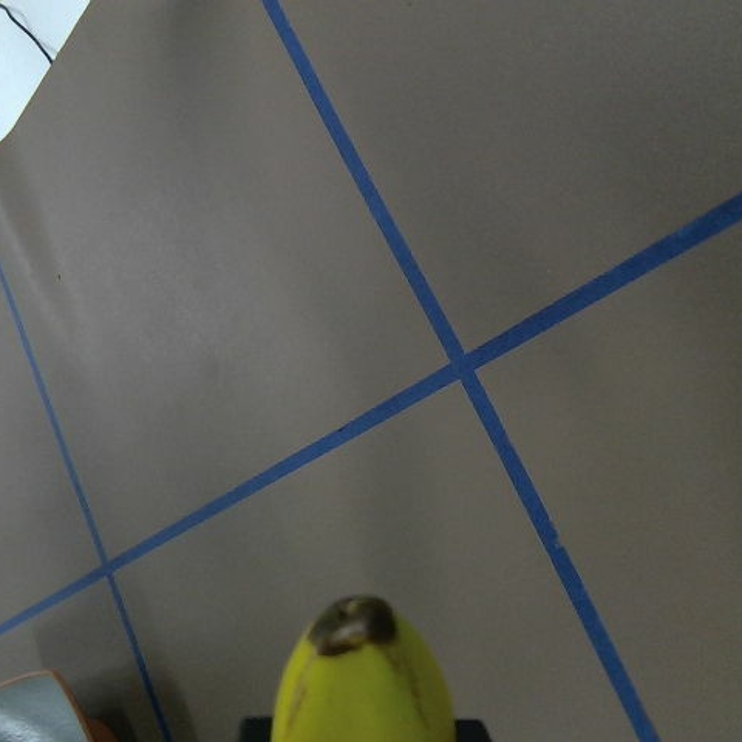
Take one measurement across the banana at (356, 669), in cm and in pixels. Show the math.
Real span ~ 3.1 cm
Edge pixels: (285, 669), (439, 669)
Span in the image = 439 - 285 = 154 px
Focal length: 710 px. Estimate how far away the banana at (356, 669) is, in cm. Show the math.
Distance from the camera = focal length * real span / span in the image = 710 * 3.1 / 154 = 14.3 cm
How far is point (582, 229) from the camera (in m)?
0.341
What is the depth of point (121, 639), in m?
0.631
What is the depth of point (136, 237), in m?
0.560
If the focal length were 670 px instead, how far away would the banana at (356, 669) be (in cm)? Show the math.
Distance from the camera = focal length * real span / span in the image = 670 * 3.1 / 154 = 13.5 cm
